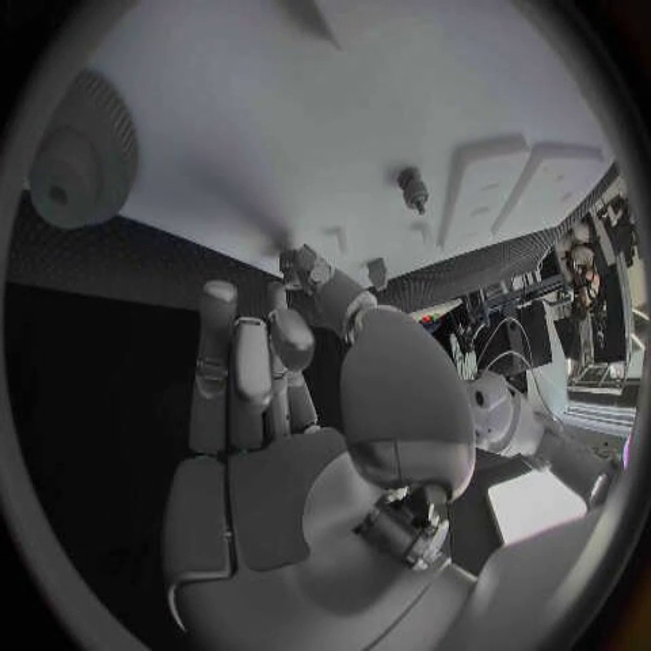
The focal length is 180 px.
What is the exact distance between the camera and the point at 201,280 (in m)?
0.151

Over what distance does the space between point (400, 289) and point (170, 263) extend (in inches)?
13.36

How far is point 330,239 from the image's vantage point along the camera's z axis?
0.138 meters

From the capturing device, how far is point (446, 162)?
0.239 ft

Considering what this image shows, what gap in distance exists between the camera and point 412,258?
0.193 meters

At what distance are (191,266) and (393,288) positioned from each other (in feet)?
0.969

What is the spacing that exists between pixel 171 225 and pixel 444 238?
216mm

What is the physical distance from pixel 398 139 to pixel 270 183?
65 mm

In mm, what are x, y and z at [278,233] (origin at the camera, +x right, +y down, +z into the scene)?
(-29, -51, 119)

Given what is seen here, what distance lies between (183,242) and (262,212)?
60mm

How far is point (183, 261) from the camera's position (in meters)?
0.117

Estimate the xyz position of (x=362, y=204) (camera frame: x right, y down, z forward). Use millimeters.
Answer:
(27, -62, 105)

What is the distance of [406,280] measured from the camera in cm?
27.3

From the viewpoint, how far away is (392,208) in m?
0.111

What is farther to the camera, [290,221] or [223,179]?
[290,221]

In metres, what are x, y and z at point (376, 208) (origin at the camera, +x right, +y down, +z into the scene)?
(0.038, -0.063, 0.110)

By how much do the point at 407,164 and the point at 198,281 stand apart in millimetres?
183

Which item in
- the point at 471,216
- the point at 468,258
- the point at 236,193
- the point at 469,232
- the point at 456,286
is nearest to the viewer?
the point at 236,193

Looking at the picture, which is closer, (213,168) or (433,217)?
(213,168)

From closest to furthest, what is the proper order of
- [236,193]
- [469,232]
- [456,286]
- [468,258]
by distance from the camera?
[236,193] → [469,232] → [468,258] → [456,286]

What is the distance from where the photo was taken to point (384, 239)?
0.488 ft

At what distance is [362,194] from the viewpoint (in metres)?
0.098
